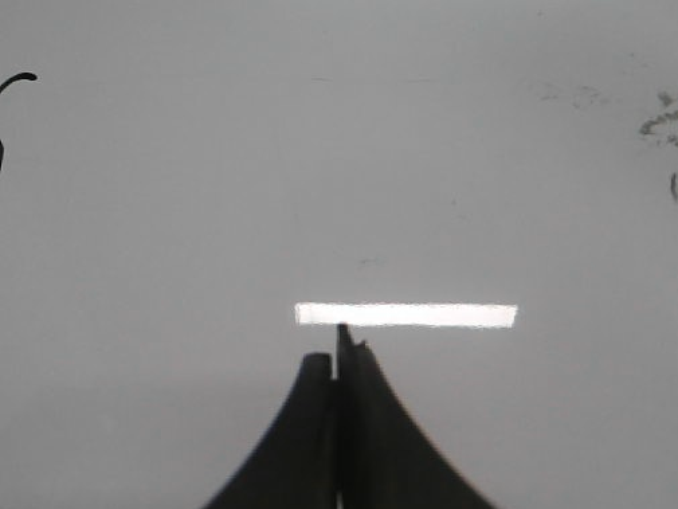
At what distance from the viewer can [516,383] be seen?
12.67 inches

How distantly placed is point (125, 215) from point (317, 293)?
108 mm

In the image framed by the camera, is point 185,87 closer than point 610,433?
No

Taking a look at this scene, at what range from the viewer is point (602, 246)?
333 millimetres

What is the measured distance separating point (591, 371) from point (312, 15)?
232mm

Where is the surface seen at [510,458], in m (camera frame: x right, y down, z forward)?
(0.080, 0.094, 0.316)

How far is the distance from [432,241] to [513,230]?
0.04 meters

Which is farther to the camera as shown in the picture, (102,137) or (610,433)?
(102,137)

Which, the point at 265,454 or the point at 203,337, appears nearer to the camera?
the point at 265,454

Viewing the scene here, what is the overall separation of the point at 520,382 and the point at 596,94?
6.05 inches

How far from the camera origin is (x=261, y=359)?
328mm

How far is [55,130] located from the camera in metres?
0.35

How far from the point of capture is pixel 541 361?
323 mm

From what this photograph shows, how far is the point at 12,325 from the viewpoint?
0.34m

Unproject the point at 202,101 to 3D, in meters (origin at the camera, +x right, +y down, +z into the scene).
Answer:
(-0.074, -0.082, 0.351)

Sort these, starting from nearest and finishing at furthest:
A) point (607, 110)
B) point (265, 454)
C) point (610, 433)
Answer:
1. point (265, 454)
2. point (610, 433)
3. point (607, 110)

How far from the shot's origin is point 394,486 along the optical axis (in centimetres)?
7.4

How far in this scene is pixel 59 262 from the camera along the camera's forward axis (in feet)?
1.11

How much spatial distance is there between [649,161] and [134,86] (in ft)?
0.89

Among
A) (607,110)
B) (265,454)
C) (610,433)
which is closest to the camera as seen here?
(265,454)

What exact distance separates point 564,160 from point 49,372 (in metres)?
0.28

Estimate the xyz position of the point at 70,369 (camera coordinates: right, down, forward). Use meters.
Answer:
(-0.133, 0.057, 0.330)

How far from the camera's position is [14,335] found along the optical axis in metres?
0.33
